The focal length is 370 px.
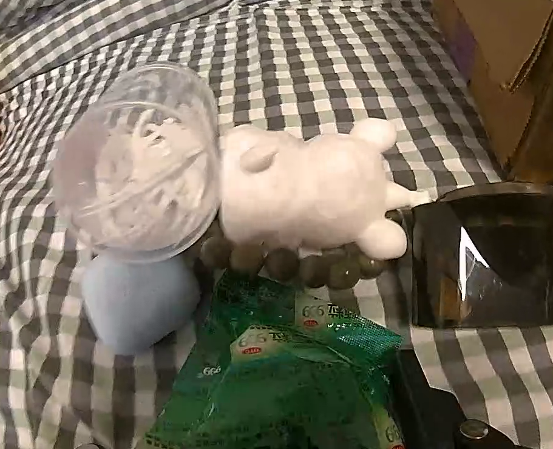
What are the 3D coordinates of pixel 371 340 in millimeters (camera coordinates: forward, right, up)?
(105, 28, -35)

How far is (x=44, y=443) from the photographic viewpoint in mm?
118

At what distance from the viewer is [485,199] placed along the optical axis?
0.348 ft

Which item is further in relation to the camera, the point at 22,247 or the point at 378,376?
the point at 22,247

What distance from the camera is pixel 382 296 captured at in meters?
0.137

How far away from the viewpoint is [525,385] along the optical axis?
0.106 m

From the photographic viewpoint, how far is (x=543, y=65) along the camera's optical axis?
107mm

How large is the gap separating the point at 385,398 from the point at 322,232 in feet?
0.188

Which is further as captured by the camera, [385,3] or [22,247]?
[385,3]

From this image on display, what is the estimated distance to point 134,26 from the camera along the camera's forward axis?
12.43 inches

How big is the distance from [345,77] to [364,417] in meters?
0.205

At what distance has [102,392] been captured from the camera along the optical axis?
0.423ft

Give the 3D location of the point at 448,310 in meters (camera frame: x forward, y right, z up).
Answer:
(0.107, 0.054, -0.027)

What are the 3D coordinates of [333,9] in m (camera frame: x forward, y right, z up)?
(0.291, 0.043, 0.193)

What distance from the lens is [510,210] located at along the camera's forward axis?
4.00 inches

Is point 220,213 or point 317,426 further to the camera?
point 220,213

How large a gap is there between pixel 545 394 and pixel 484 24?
170 mm

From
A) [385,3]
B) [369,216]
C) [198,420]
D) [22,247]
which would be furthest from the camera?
[385,3]

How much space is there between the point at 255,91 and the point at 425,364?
18.6cm

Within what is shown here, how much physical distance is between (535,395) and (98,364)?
0.570 ft

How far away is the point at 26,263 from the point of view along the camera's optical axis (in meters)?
0.168

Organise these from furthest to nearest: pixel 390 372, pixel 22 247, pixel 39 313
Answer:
pixel 22 247, pixel 39 313, pixel 390 372

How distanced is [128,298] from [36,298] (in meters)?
0.066
